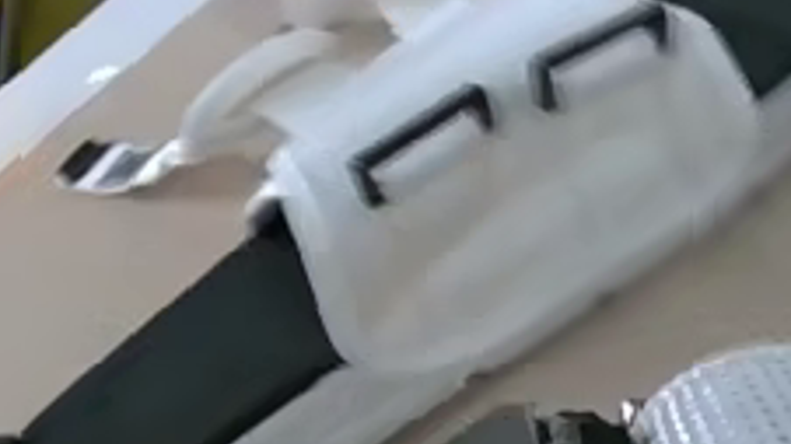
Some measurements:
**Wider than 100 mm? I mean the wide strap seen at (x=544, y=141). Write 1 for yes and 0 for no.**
0

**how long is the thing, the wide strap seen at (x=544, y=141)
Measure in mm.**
90 mm

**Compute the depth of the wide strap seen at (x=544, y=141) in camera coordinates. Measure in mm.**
258 mm

